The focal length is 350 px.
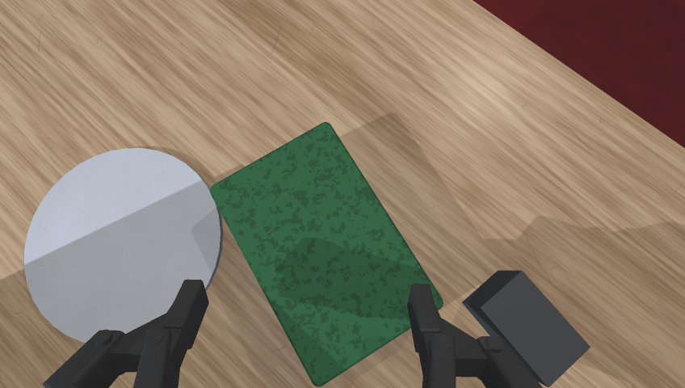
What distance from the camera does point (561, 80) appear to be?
0.199 meters

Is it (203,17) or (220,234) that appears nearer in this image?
(220,234)

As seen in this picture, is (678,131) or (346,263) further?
(678,131)

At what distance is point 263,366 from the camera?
17.0 cm

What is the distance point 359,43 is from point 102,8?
0.511ft

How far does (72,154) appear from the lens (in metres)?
0.194

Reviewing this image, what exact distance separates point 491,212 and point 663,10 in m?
1.377

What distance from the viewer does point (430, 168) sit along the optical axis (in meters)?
0.189

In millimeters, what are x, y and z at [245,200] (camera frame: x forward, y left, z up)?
(158, 43, -3)

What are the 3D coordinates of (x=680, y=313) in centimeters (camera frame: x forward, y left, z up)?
(17.2, -16.4, -5.8)

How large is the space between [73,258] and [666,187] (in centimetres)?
30.6

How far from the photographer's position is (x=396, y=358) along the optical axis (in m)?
0.170

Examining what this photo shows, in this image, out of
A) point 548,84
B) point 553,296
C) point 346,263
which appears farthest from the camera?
point 548,84

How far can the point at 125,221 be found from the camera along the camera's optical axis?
7.15 inches

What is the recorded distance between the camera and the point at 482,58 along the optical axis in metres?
0.202

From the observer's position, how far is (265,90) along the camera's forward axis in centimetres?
20.0

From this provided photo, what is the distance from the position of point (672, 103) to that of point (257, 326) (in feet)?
4.353
